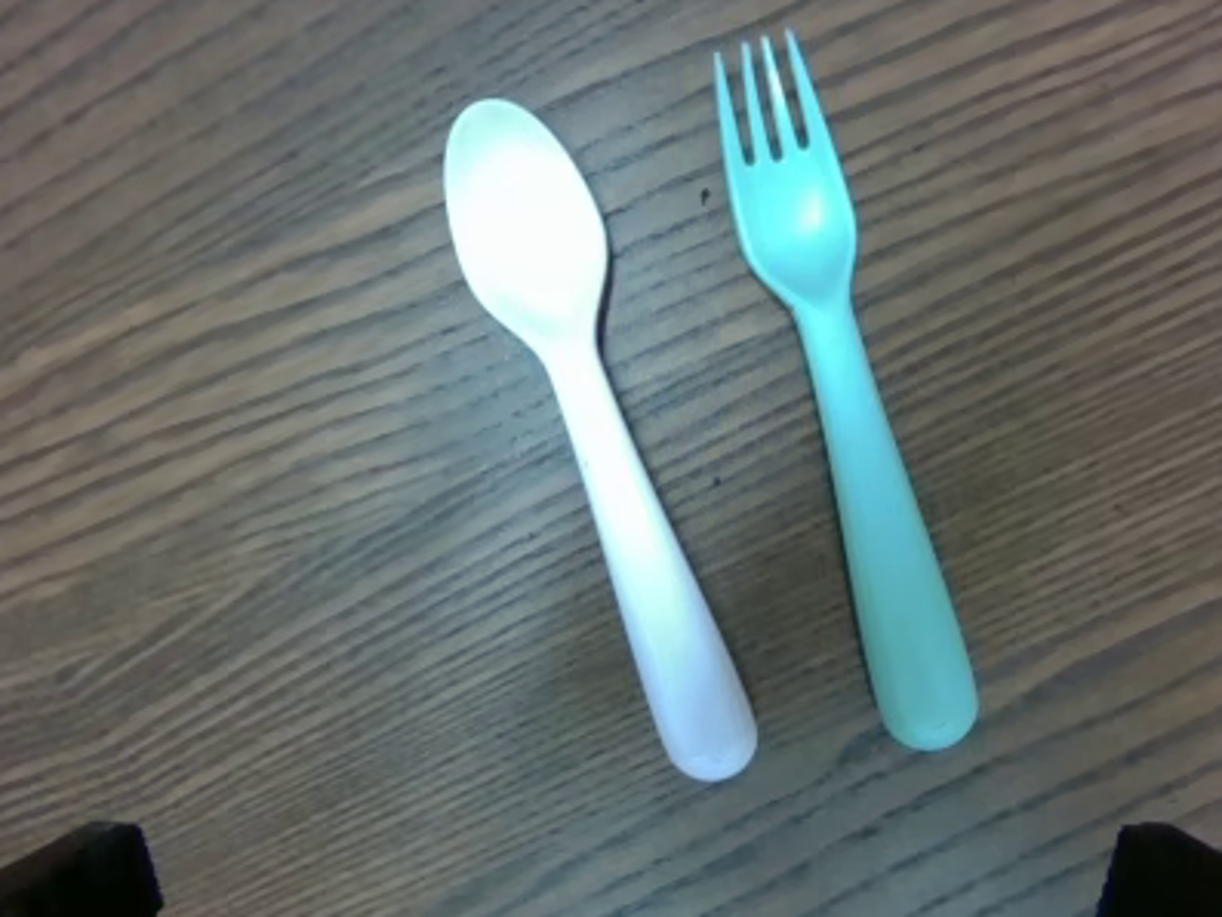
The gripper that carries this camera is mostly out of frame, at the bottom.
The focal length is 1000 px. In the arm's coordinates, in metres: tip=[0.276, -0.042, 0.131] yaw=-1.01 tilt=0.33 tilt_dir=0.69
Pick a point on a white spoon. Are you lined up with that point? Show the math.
White spoon: at (530, 232)
Spot straight below the gripper: (641, 609)
Error right in the picture ~ -0.024 m
Error up in the picture ~ 0.084 m
Picture right, in the arm's axes = (cos(yaw), sin(yaw)) = (cos(-1.01), sin(-1.01)) = (0.532, -0.847)
Picture up, in the arm's axes = (-sin(yaw), cos(yaw)) = (0.847, 0.532)
Move = error right * picture right + error up * picture up = -0.024 * (0.532, -0.847) + 0.084 * (0.847, 0.532) = (0.058, 0.065) m
New position = tip + move = (0.276, -0.042) + (0.058, 0.065) = (0.334, 0.023) m
Distance to move = sqrt(0.058**2 + 0.065**2) = 0.087 m
Lined up (within 0.02 m)? 0.087 >= 0.02, so no
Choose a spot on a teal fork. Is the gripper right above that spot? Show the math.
Teal fork: at (789, 186)
Spot straight below the gripper: (641, 609)
Error right in the picture ~ 0.032 m
Error up in the picture ~ 0.094 m
Picture right, in the arm's axes = (cos(yaw), sin(yaw)) = (cos(-1.01), sin(-1.01)) = (0.532, -0.847)
Picture up, in the arm's axes = (-sin(yaw), cos(yaw)) = (0.847, 0.532)
Move = error right * picture right + error up * picture up = 0.032 * (0.532, -0.847) + 0.094 * (0.847, 0.532) = (0.097, 0.023) m
New position = tip + move = (0.276, -0.042) + (0.097, 0.023) = (0.373, -0.019) m
Distance to move = sqrt(0.097**2 + 0.023**2) = 0.100 m
Lined up (within 0.02 m)? 0.100 >= 0.02, so no
